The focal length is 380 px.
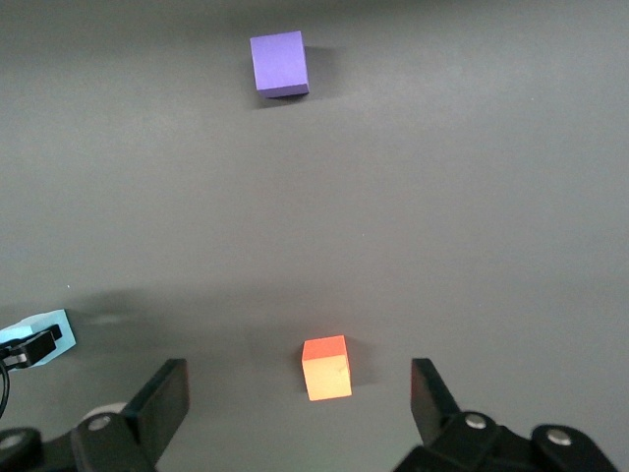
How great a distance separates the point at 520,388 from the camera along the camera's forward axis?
1.925 ft

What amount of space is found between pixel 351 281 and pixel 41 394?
0.542 meters

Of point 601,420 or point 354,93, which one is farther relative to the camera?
point 601,420

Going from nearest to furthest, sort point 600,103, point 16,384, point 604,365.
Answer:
point 600,103
point 604,365
point 16,384

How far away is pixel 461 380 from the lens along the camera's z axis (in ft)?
1.928

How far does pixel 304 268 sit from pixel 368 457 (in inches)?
13.27

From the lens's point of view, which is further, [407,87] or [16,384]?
[16,384]

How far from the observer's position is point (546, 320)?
1.849 ft

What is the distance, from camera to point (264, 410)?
24.01 inches

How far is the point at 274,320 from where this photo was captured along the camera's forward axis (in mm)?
579

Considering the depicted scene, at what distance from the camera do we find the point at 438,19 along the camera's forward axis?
0.491 m

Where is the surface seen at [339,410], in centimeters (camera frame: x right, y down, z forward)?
(3.6, 27.6, 60.5)

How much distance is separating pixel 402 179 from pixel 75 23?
0.491 m

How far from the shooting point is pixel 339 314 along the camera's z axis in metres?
0.574

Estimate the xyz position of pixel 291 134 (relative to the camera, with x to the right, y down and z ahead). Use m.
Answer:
(-0.035, -0.143, 0.525)

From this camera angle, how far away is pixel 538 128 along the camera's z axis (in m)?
0.512

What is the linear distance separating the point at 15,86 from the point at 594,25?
30.69 inches

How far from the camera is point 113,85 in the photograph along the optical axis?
0.520m

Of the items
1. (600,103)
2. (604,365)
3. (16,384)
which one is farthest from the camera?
(16,384)

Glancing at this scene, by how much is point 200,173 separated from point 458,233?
377 mm

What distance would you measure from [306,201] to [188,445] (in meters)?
0.454

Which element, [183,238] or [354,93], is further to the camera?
[183,238]

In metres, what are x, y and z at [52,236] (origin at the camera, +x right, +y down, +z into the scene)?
(-0.397, -0.002, 0.565)
